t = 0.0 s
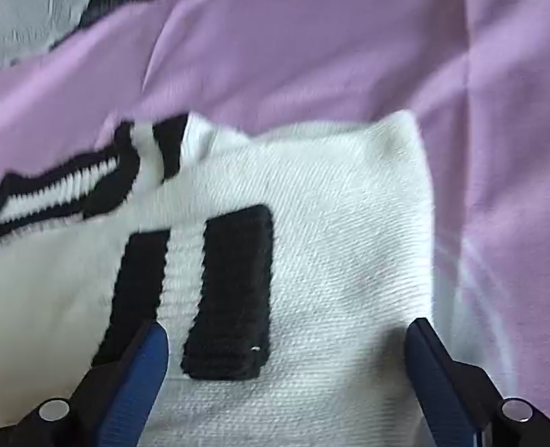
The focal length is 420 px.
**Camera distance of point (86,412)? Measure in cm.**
About 7.2 cm

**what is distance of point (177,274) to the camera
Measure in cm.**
About 14.7 cm

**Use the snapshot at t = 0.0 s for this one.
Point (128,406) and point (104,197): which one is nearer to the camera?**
Point (128,406)

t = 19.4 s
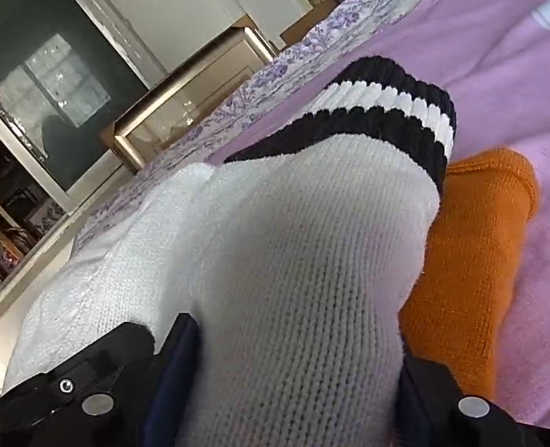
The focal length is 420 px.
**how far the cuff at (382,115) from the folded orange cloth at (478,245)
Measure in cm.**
About 6.0 cm

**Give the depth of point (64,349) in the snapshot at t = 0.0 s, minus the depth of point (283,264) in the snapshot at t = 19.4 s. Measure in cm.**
3.9 cm

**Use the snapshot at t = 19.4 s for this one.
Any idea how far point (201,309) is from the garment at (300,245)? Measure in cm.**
About 3.1 cm

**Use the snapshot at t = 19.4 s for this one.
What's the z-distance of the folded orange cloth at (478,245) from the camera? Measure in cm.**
About 14.5 cm

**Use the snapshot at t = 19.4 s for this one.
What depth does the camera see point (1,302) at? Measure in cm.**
About 139.3 cm

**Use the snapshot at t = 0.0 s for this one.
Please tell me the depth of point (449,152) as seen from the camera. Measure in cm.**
About 15.9 cm

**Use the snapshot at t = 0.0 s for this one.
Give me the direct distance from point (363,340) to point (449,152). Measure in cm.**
About 8.9 cm

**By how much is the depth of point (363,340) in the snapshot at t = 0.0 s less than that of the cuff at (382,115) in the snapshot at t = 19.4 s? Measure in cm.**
3.0 cm

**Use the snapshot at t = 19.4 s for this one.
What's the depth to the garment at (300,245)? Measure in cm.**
About 10.9 cm

